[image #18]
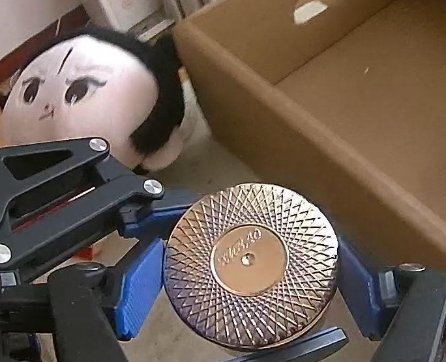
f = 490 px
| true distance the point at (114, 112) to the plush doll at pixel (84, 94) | 1.0 in |
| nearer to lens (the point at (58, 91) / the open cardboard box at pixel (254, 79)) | The open cardboard box at pixel (254, 79) |
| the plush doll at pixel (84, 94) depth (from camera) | 12.8 in |
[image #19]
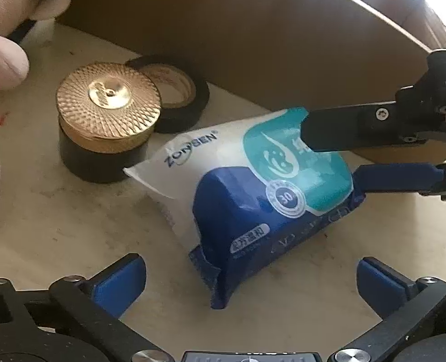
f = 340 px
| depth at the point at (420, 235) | 10.1 in |
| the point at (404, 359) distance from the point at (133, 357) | 2.2 in |
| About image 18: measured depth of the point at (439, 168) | 13.5 in |
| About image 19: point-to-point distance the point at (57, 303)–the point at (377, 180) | 6.7 in |
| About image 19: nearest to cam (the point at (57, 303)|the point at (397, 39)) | The point at (57, 303) |
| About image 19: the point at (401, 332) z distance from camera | 2.6 in |
